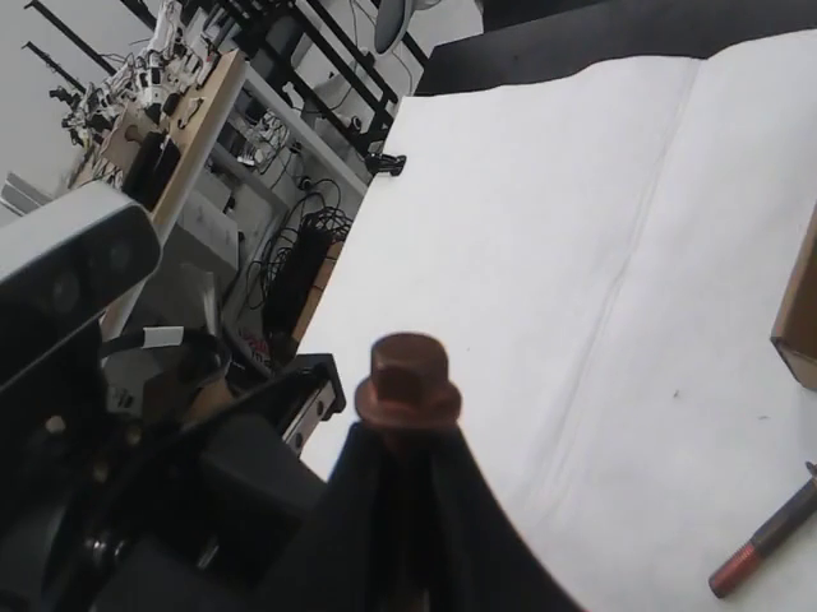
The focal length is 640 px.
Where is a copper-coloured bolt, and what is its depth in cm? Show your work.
Position in the image: (406, 394)
Opposite edges: (409, 334), (409, 429)
Size in pixels = 429 - 334 = 95 px
Actual size ≈ 1.7 cm
Depth = focal length * actual size / size in pixels = 640 * 1.7 / 95 = 11.5 cm
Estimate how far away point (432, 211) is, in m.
0.648
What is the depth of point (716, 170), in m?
0.437
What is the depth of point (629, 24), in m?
0.577
